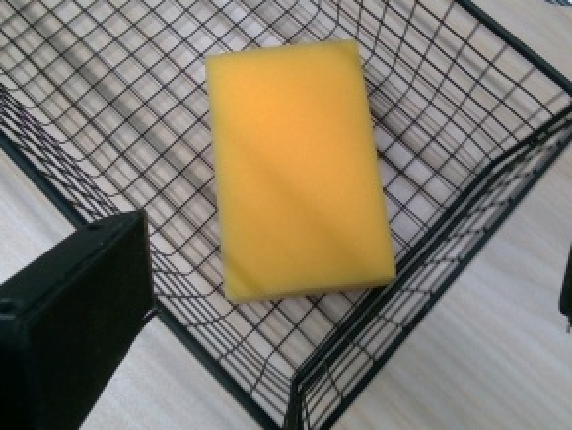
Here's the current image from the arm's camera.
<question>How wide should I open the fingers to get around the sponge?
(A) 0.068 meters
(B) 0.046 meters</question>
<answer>(A) 0.068 meters</answer>
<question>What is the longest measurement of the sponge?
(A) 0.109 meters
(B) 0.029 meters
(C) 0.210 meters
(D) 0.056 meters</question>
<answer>(A) 0.109 meters</answer>
